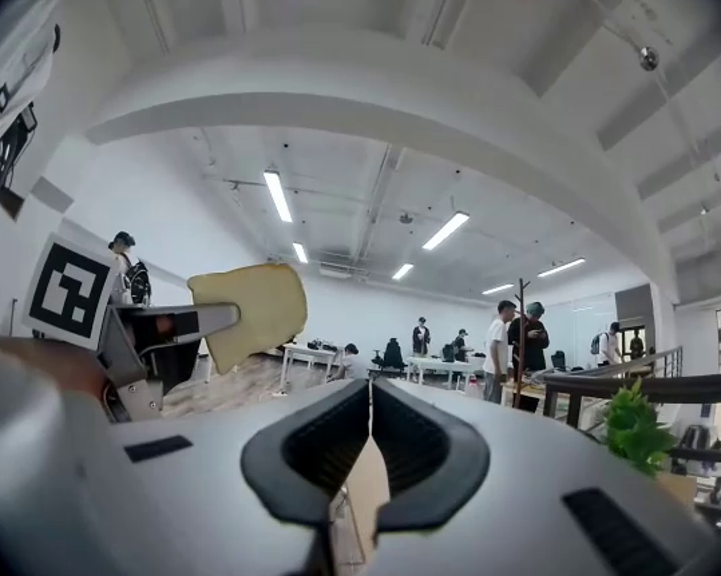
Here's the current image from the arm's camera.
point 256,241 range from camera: 5.252 metres
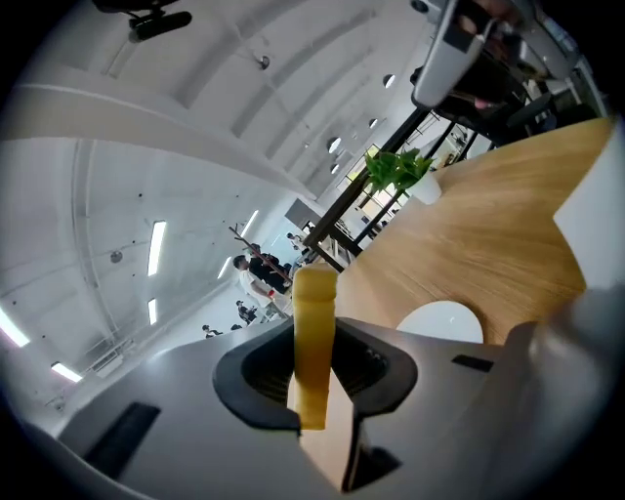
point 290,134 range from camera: 4.022 metres
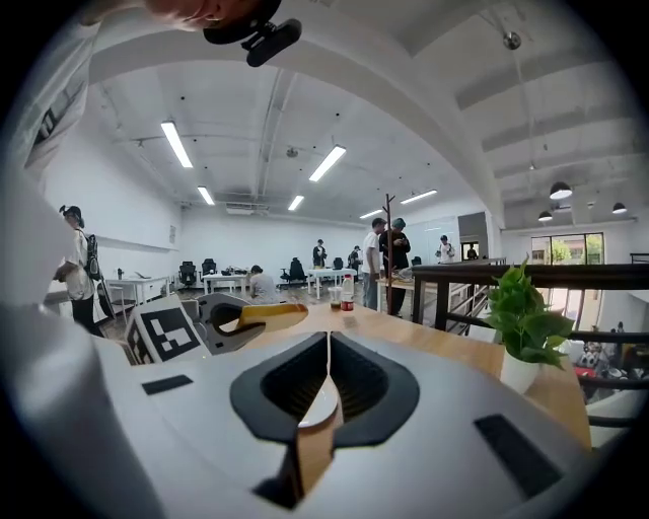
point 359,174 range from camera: 4.408 metres
